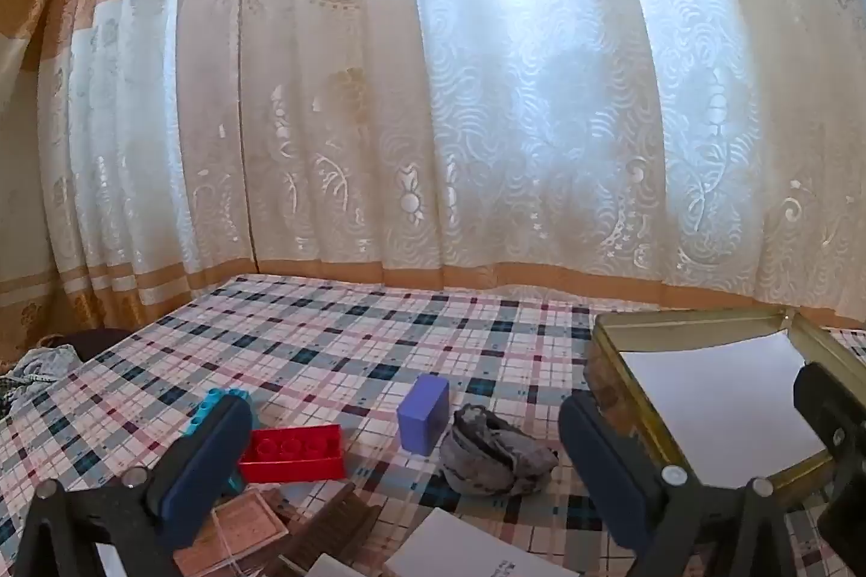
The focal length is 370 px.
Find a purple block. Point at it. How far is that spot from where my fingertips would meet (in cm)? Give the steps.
Where the fingertips would meet: at (403, 389), depth ~ 13.1 cm
Purple block: at (422, 412), depth ~ 20.6 cm
Forward = object depth - fingertip depth = 20.6 - 13.1 = 7.5 cm
Right of the fingertips ~ 1.1 cm
Down from the fingertips ~ 3.4 cm
Total distance = sqrt(forward**2 + right**2 + down**2) = sqrt(7.5**2 + 1.1**2 + 3.4**2) = 8.3 cm
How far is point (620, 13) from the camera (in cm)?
25.5
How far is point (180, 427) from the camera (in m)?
0.239
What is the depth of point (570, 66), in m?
0.324
